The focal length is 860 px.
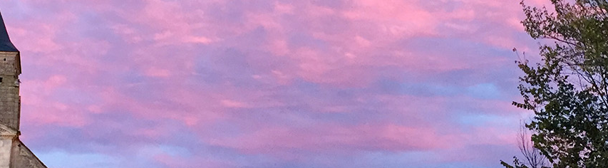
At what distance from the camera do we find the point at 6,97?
124 ft

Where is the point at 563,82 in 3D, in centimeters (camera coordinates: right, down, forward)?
(523, -2, 1758)

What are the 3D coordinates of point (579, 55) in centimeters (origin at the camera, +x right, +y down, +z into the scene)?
(563, -58, 1787)

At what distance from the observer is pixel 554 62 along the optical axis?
58.6 ft

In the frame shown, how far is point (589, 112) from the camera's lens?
1716 cm

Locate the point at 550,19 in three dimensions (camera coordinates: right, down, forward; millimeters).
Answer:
(5270, -1382, 18636)

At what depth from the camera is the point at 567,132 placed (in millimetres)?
17185

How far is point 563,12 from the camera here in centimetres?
1853

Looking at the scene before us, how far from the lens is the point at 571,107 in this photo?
17309mm

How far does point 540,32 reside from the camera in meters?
18.7

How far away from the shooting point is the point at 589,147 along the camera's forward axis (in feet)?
56.0

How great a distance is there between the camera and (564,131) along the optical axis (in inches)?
676
